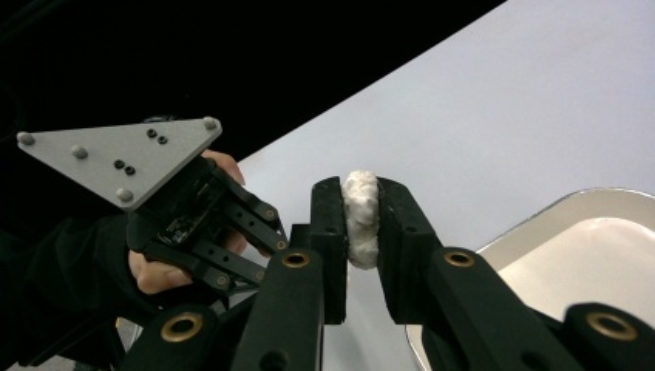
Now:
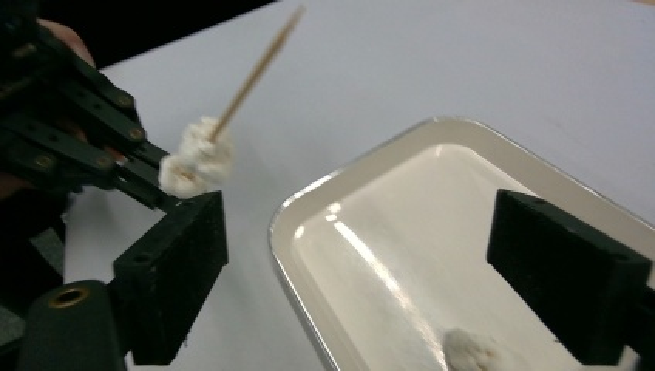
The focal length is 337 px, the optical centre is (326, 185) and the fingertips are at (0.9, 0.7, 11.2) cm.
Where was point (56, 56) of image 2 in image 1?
[221, 186]
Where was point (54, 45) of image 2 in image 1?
[218, 174]
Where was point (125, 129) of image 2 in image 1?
[273, 241]
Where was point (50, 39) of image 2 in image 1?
[215, 169]
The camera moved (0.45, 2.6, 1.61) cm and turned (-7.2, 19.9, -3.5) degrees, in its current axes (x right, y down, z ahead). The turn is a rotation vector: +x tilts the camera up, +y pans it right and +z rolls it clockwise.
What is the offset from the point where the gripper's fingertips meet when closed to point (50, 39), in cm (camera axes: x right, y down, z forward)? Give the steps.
Same point in image 1: (215, 169)
Lens distortion: small
With the camera's turn undone = (215, 169) rotated by (7.2, -19.9, 3.5) degrees = (61, 105)
Shift in y = 105 - 39 = 66 px
Pixels from centre = 105 - 185 = -80 px
Depth = (focal length * move down - pixels from centre * move ahead) / shift = (337 * 2.6 - (-80) * 1.61) / 66 = (876.2 - (-128.8)) / 66 = 1005 / 66 = 15.2 cm
Right of the camera ~ -12.6 cm
Down from the camera ~ -6.6 cm
From the fingertips = (right, down, depth) - fingertips = (-12.6, -6.6, 15.2) - (0.9, 0.7, 11.2) = (-13.5, -7.3, 4.0) cm
Between the fingers? no
